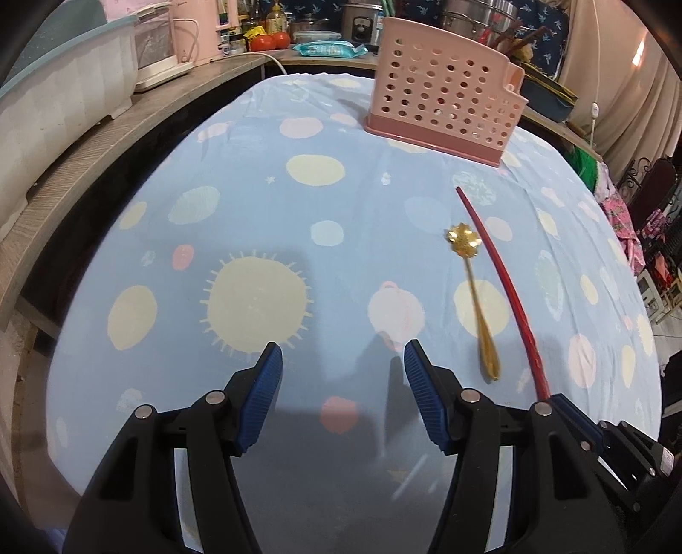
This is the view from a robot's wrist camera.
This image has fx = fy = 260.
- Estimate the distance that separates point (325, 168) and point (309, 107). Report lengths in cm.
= 15.5
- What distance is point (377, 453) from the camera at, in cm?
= 10.8
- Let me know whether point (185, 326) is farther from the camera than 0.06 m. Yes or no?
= Yes.
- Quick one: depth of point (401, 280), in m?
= 0.166
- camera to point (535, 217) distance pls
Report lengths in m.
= 0.224
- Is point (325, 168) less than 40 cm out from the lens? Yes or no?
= Yes.
